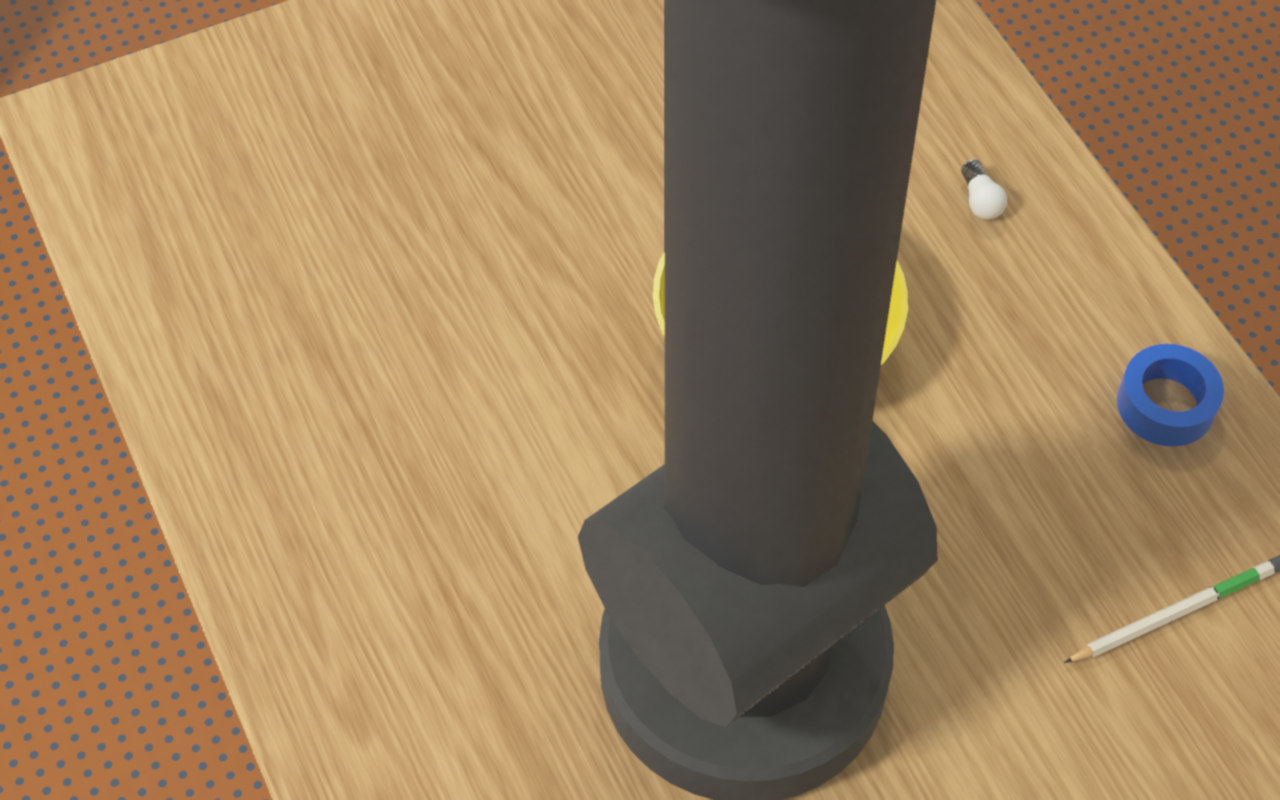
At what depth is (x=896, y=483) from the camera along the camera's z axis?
2.756 feet

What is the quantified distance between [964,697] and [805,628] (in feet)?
0.556

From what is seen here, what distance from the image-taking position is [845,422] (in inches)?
28.97

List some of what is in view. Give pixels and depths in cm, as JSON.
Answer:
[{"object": "bulb", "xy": [983, 191], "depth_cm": 110.4}]

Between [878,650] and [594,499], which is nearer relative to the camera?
[878,650]

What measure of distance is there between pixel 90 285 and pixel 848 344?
539 millimetres

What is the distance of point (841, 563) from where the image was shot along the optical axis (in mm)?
831

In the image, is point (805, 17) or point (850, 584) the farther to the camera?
point (850, 584)

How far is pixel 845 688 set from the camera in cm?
93.1

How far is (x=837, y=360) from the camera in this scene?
695 mm

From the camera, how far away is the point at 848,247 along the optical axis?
0.643 meters

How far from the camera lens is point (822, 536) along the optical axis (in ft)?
2.619

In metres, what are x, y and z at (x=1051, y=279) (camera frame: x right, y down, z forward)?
(0.219, -0.064, 1.097)

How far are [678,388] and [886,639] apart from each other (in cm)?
25.7

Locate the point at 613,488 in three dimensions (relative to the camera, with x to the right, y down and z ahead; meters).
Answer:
(-0.013, 0.044, 1.027)

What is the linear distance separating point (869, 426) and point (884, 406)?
0.941ft

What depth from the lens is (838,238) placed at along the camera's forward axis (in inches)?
25.04

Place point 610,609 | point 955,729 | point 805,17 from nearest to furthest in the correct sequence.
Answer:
point 805,17
point 610,609
point 955,729
